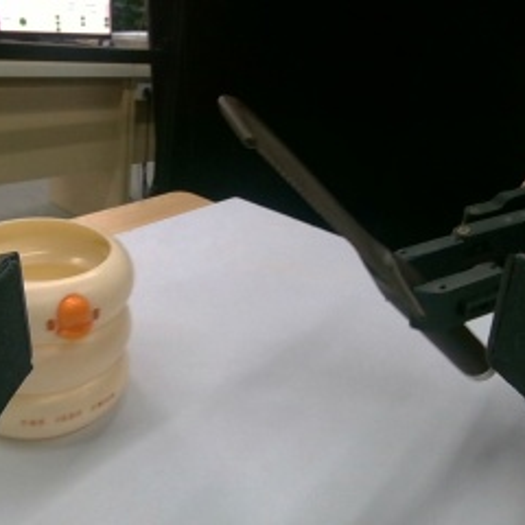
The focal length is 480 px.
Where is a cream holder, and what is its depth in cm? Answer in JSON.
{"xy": [51, 405], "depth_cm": 25.3}
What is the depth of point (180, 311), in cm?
40.2
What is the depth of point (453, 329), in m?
0.209
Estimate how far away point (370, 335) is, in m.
0.401
